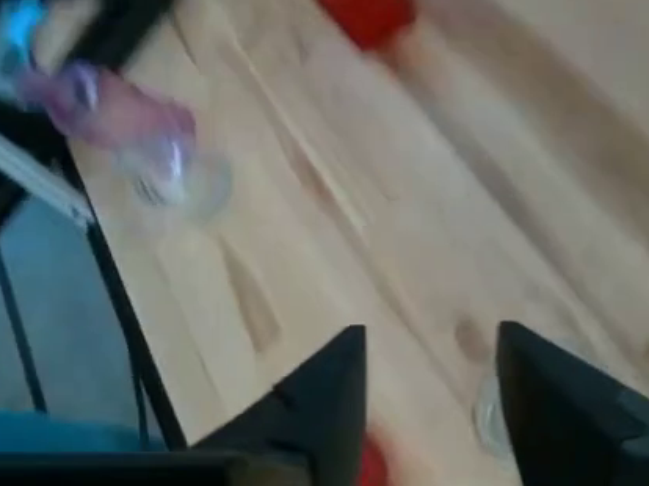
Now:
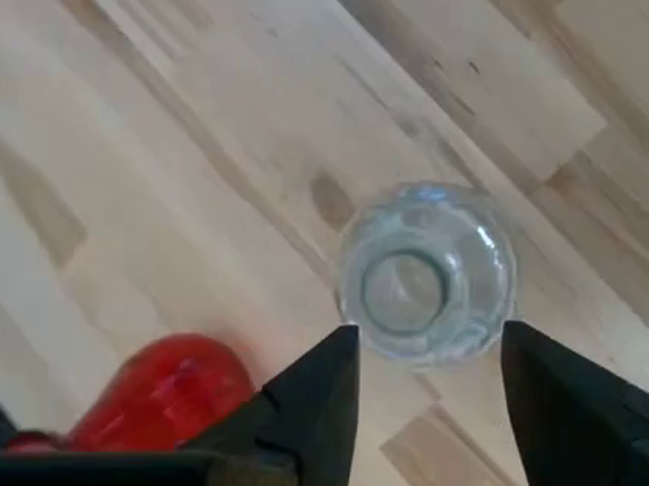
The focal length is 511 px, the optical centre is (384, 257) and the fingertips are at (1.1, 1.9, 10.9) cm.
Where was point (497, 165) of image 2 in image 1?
[604, 328]
